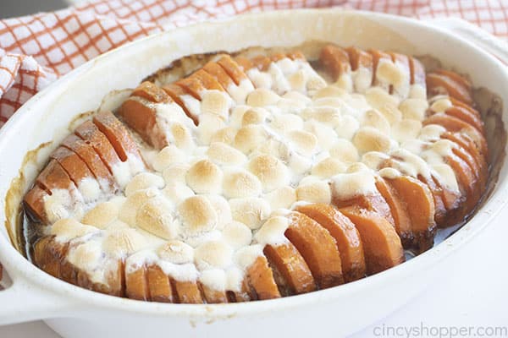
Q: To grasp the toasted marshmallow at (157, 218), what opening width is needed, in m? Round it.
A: 0.02 m
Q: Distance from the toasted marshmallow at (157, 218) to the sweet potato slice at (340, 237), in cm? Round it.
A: 9 cm
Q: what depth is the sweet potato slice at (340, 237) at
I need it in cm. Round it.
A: 46 cm
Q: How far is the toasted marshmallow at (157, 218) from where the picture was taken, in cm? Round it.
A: 46 cm
